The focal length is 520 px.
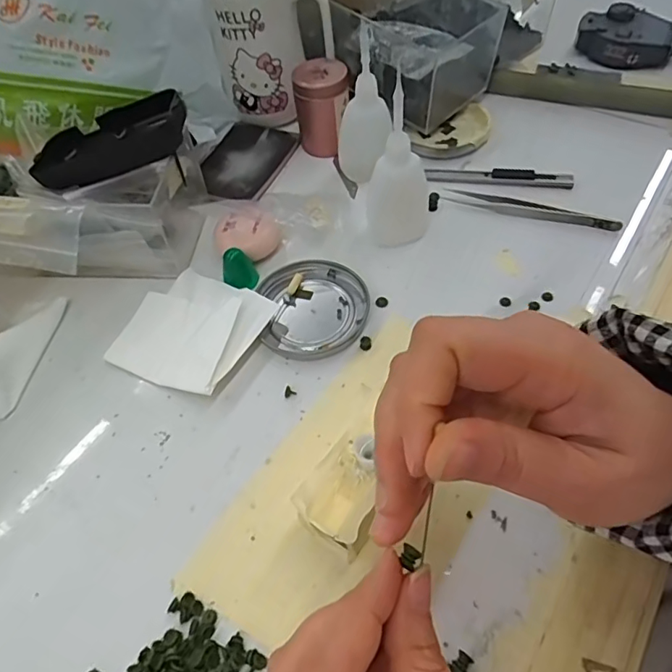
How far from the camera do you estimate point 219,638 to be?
0.806ft

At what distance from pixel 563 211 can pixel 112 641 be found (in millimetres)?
385

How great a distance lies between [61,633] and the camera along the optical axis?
0.255 metres

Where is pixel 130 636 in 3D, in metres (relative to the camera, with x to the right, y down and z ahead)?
(-0.099, 0.145, 0.251)

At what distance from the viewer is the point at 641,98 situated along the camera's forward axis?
1.432 feet

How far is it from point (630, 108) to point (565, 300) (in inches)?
8.72

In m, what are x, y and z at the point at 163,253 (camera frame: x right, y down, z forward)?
(-0.121, -0.058, 0.364)

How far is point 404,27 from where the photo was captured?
18.67 inches

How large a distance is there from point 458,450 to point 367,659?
0.069 metres

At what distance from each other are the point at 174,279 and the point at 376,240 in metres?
0.151

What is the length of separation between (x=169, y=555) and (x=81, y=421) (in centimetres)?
10.6

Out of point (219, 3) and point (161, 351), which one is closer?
point (161, 351)

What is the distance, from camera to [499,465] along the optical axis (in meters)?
0.151

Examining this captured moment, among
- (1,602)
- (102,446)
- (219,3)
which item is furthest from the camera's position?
(219,3)

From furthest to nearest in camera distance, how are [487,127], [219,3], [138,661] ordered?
[487,127]
[219,3]
[138,661]

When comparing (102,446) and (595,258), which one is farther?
(595,258)

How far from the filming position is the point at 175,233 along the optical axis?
1.351ft

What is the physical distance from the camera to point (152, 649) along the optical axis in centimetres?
24.2

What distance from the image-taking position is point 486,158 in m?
0.434

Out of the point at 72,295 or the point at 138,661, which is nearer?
the point at 138,661

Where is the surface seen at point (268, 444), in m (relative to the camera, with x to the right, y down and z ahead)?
(-0.040, 0.063, 0.303)

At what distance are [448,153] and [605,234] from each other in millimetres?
142

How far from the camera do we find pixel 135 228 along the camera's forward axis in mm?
347
